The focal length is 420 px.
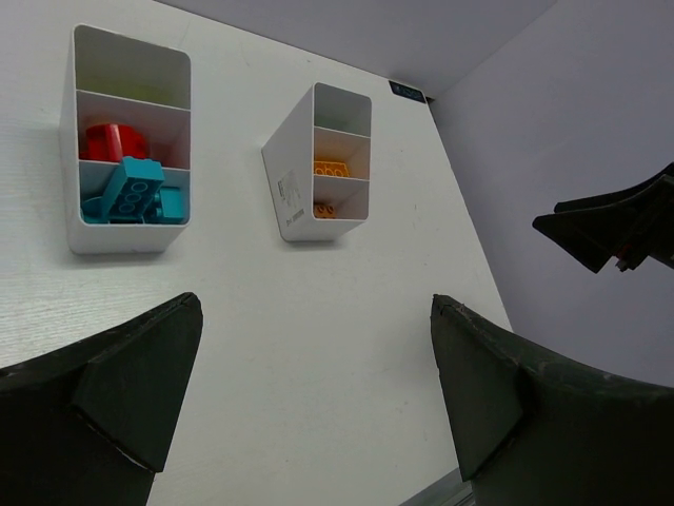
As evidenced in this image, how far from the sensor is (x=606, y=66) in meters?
0.695

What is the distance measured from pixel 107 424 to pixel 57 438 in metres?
0.016

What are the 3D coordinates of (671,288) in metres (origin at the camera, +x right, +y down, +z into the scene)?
(0.537, 0.049, 0.641)

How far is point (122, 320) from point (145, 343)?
0.324m

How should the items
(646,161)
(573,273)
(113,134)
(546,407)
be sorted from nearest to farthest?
(546,407) < (113,134) < (646,161) < (573,273)

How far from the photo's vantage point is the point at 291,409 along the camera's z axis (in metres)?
0.460

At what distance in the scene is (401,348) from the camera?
59.4 centimetres

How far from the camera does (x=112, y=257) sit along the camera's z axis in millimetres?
404

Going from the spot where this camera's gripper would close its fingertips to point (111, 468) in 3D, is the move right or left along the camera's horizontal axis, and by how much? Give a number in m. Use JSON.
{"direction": "left", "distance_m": 0.042}

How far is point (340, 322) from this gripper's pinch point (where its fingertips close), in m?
0.402

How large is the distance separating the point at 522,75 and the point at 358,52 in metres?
0.332

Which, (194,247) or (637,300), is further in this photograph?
(637,300)

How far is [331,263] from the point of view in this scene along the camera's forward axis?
572 mm

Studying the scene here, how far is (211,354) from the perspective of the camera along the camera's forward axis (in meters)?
0.429

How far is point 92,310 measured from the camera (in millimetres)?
377

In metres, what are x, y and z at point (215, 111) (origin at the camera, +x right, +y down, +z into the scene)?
(-0.150, -0.193, 0.544)

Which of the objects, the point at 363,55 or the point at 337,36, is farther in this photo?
the point at 363,55

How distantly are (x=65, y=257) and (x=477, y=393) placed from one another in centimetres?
39.7

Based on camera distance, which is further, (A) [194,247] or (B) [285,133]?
(B) [285,133]

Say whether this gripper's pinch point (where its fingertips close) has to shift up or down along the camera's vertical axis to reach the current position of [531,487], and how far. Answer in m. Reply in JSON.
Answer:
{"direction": "down", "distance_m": 0.026}

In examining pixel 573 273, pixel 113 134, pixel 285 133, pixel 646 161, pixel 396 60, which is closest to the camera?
pixel 113 134

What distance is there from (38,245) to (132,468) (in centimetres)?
35.2

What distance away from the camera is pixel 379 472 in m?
0.498

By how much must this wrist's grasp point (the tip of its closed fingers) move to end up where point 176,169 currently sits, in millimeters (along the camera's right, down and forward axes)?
(-134, -97, 227)

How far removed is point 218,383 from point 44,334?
16.2cm

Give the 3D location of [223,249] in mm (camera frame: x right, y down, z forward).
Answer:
(-122, -9, 481)

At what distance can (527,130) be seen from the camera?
0.802 meters
